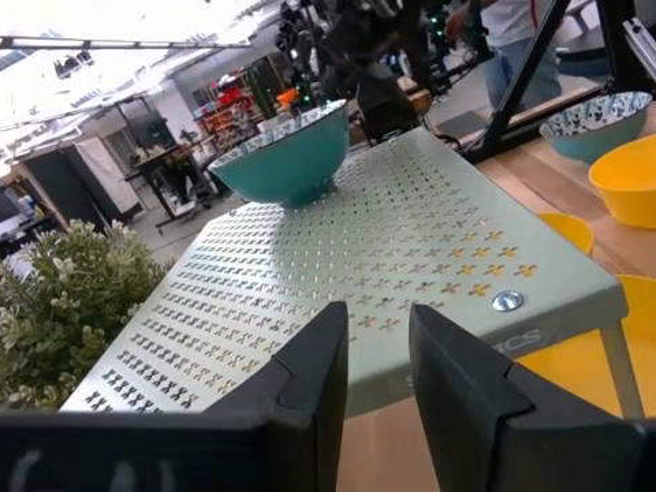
**Question:** Distance, please: fingertips to the teal-sided bowl at pixel [278, 170]. Measure in centimetres. Digits only.
**Answer:** 22.4

**Question:** Report the depth value at the leafy plant. Measure in centimetres. Digits only.
**Answer:** 30.8

**Question:** is the leafy plant on the gripper's right side
True or false?
**Answer:** false

